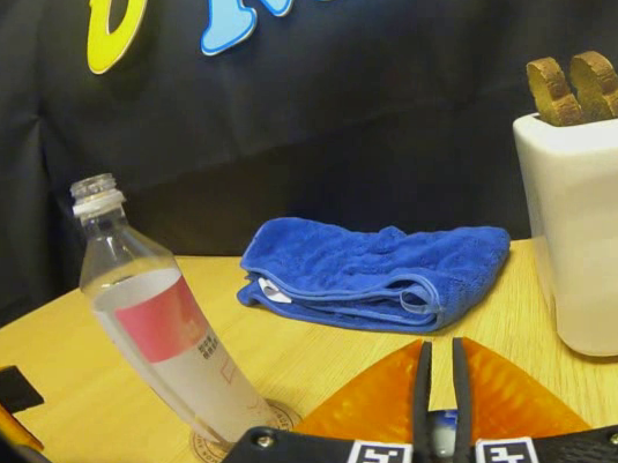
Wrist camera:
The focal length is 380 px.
depth of pixel (x=469, y=132)
I need it in cm. Leave out the unit.
36.0
What distance is pixel (x=427, y=77) from the camera at, in cm? Leave out the unit.
35.5
Is pixel (x=150, y=346) more than 34 centimeters from where the picture was taken?
No.
Which one is less deep in the scene, pixel (x=208, y=346) or pixel (x=285, y=51)?
pixel (x=208, y=346)
What distance separates pixel (x=285, y=279) from the camera, in cm? Leave out the unit.
41.6
Please tell me the depth of pixel (x=518, y=299) as seen from the camera. I need it in cm. Leave out the unit.
27.3
